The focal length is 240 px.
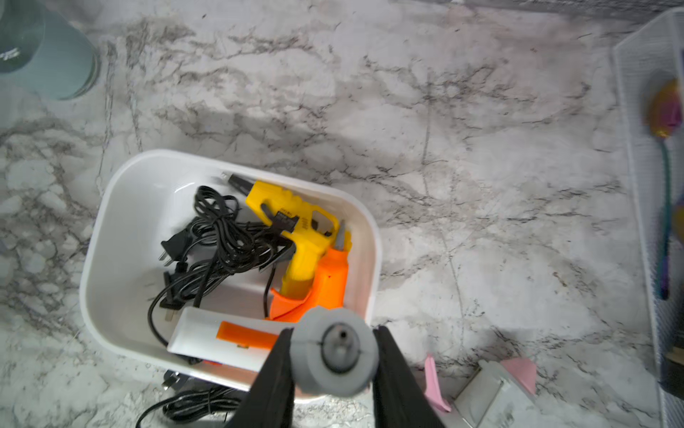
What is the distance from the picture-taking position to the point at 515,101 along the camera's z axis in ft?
0.887

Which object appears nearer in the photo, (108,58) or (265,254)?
(265,254)

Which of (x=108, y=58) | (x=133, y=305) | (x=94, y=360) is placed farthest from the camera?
(x=108, y=58)

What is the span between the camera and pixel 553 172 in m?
0.263

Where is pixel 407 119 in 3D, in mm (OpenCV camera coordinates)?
(83, -94, 273)

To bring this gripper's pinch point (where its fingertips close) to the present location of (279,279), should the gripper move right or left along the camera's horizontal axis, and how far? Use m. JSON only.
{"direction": "left", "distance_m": 0.060}

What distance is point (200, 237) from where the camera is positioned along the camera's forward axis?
0.249 metres

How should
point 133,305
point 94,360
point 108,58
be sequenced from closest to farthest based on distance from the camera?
point 133,305 < point 94,360 < point 108,58

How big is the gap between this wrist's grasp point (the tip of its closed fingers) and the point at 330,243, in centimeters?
13.1

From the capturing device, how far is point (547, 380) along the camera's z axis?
0.247m

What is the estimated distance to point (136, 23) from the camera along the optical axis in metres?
0.293

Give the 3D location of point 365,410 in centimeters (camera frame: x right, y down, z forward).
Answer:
(3.3, 19.6, 24.9)

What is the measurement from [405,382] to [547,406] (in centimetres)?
30.2

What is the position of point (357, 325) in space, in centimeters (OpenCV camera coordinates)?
(0.7, 3.5, 7.6)

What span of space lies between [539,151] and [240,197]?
337 millimetres

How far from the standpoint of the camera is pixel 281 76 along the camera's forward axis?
0.924ft

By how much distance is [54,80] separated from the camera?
251 mm

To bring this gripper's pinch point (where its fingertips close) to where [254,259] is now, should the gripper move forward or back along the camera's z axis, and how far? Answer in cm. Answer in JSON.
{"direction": "forward", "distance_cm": 13.9}

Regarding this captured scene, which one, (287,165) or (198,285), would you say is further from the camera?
(287,165)

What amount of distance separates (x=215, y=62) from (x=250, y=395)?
12.85 inches

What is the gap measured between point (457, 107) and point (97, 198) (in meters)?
0.426

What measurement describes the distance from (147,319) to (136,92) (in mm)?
240

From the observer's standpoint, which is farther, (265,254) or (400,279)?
(400,279)

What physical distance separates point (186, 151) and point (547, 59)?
0.426 meters

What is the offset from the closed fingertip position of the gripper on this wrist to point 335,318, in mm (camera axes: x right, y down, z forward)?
(0, -18, -18)

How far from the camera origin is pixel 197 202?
0.807 feet

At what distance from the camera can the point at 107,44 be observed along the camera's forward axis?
11.49 inches
